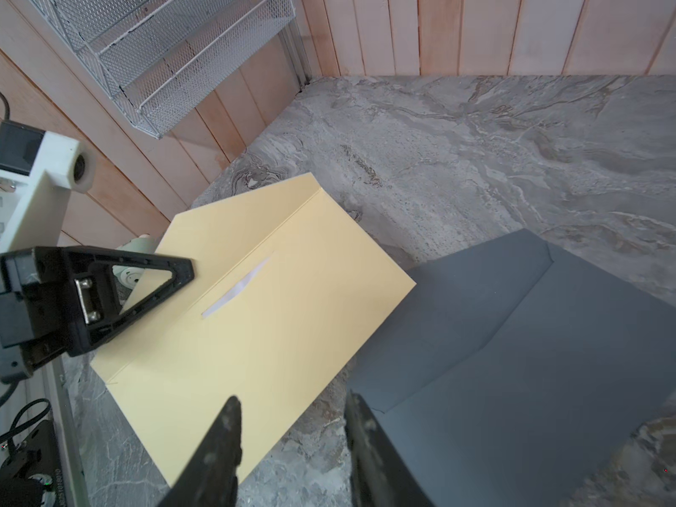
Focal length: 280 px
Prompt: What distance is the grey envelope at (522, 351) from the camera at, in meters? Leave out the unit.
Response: 0.246

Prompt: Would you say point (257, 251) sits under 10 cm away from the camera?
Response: no

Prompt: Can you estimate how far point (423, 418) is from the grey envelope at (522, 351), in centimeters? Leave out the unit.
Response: 9.1

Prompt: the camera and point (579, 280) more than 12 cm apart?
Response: yes

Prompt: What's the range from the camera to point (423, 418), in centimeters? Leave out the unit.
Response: 23.6

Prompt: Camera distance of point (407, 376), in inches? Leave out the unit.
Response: 10.0

